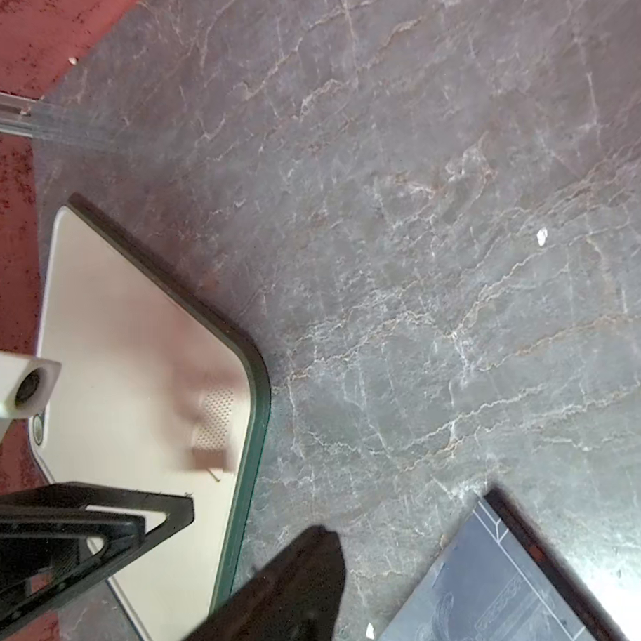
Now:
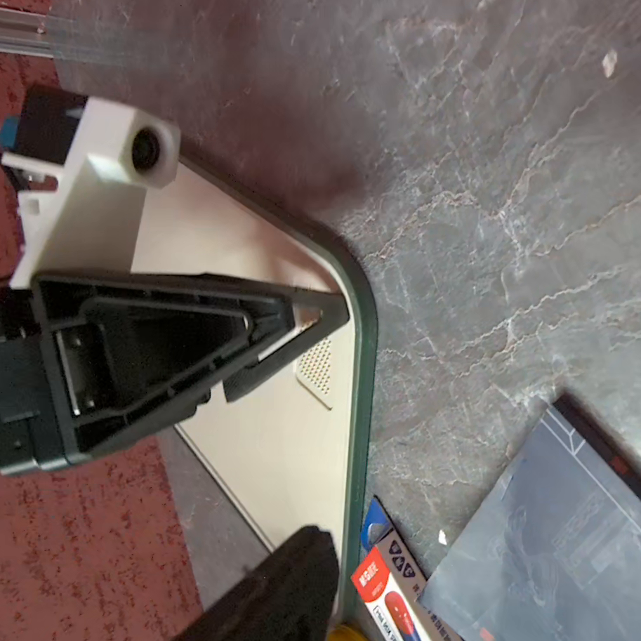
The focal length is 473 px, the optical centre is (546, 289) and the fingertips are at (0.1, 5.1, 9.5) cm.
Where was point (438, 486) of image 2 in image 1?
[372, 577]
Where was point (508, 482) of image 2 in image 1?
[440, 570]
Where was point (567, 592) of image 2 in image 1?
out of view
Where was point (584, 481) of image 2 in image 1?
[506, 566]
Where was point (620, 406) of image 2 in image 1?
[539, 500]
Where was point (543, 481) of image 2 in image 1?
[470, 568]
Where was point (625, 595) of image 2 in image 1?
out of view
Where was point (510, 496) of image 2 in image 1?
[440, 583]
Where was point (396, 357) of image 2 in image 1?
[346, 451]
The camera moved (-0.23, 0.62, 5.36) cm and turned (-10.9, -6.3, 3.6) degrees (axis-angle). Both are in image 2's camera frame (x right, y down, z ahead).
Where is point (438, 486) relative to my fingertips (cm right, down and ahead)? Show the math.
Same point in image 1: (372, 577)
Lens distortion: small, but non-square pixels can throw off triangulation
Depth ≈ 26.5 cm
Right of the camera ≈ -6.1 cm
Down from the camera ≈ 10.3 cm
Offset = (right, down, depth) - fingertips = (-6.1, 10.3, 26.5) - (0.1, 5.1, 9.5) = (-6.2, 5.2, 17.0) cm
Is that point where the fingertips would close? no
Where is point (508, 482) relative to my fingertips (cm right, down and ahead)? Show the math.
Same point in image 1: (440, 570)
Lens distortion: small, but non-square pixels can throw off triangulation
Depth ≈ 21.6 cm
Right of the camera ≈ -1.7 cm
Down from the camera ≈ 8.2 cm
Offset = (right, down, depth) - fingertips = (-1.7, 8.2, 21.6) - (0.1, 5.1, 9.5) = (-1.8, 3.1, 12.1) cm
Is that point where the fingertips would close? no
